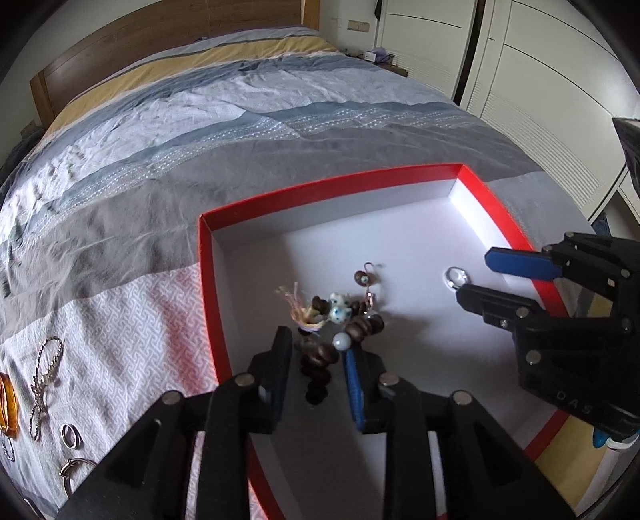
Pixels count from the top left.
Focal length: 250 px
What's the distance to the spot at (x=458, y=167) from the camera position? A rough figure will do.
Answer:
16 centimeters
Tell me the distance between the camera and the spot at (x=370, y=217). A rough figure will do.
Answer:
17 centimeters
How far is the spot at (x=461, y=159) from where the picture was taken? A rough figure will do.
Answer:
25 centimeters
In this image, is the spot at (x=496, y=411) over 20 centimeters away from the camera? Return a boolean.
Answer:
false
